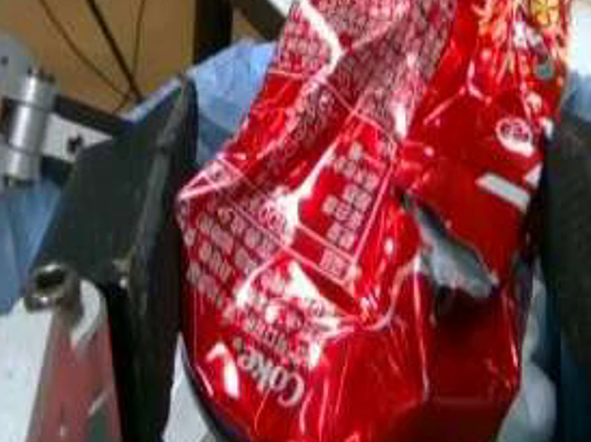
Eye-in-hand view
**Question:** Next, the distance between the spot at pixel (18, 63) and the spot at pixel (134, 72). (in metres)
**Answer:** 1.605 metres

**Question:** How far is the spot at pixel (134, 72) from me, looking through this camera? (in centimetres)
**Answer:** 181.0 centimetres

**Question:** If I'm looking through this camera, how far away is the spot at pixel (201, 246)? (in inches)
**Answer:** 4.6 inches

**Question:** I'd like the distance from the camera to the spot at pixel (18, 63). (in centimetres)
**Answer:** 25.7 centimetres

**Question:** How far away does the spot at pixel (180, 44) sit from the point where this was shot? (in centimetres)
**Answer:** 189.7 centimetres

